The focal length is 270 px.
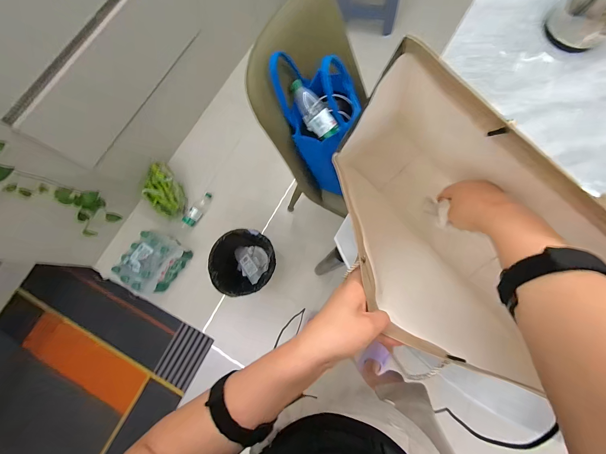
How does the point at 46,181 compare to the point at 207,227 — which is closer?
the point at 46,181

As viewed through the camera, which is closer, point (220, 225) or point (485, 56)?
point (485, 56)

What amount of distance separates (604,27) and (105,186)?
1.624 metres

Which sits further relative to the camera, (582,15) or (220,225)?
(220,225)

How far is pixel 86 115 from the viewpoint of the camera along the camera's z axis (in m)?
0.915

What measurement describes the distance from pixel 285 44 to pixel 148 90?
28.90 inches

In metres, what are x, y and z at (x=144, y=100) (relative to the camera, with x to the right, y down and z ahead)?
(-0.662, -0.530, 1.111)

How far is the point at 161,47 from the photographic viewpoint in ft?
3.607

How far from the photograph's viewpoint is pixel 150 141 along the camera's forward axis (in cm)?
122.5

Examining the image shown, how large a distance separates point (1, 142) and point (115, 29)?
540 millimetres

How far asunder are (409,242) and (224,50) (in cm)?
146.3

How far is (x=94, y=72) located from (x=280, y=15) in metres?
0.690

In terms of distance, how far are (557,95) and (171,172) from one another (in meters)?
1.372

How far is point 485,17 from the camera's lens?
2.212 ft

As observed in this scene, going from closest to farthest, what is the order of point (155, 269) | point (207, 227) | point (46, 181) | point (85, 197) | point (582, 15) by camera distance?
point (582, 15) → point (46, 181) → point (85, 197) → point (155, 269) → point (207, 227)

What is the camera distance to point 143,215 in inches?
52.38

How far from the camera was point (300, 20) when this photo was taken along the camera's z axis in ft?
2.270

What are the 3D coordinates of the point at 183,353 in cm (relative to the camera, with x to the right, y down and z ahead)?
(-52.9, 56.0, 118.2)

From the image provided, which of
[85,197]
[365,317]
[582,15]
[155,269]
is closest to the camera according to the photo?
[365,317]

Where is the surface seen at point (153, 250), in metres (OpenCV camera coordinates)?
(-0.612, 0.095, 1.093)

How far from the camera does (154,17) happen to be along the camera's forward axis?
3.332 ft

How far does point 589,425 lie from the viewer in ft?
0.547

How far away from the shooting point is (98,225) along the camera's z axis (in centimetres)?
112.8
